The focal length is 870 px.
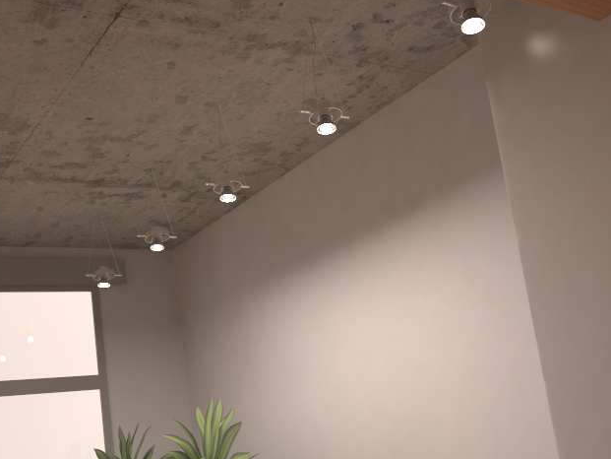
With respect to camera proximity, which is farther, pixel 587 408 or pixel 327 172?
pixel 327 172

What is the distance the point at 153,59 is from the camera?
3.65 metres

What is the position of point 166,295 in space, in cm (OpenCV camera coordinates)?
(-102, 49, 642)

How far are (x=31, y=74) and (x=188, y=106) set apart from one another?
77cm

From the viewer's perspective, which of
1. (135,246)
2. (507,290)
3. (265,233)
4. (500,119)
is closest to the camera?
(500,119)

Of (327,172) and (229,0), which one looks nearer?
(229,0)

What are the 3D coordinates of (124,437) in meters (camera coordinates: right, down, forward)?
(-1.14, 1.32, 5.44)

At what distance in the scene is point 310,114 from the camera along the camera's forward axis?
336cm

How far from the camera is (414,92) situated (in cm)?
427

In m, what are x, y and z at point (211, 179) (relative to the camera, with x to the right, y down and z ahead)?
(-0.56, -0.29, 5.16)

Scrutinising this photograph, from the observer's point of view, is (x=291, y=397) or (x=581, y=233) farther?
(x=291, y=397)

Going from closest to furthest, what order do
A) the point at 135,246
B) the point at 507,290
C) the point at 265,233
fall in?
the point at 507,290, the point at 265,233, the point at 135,246

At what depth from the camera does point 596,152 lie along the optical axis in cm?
249

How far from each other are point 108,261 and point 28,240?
1.96 ft

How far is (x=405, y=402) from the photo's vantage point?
4235 millimetres

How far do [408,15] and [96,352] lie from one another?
3.50 meters

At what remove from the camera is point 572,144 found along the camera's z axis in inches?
101

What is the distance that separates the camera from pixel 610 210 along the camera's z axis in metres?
2.44

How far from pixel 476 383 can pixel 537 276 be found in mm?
1307

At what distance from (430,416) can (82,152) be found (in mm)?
2195

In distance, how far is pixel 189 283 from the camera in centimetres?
630

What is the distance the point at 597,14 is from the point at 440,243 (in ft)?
5.77

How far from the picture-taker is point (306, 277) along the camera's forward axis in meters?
5.02
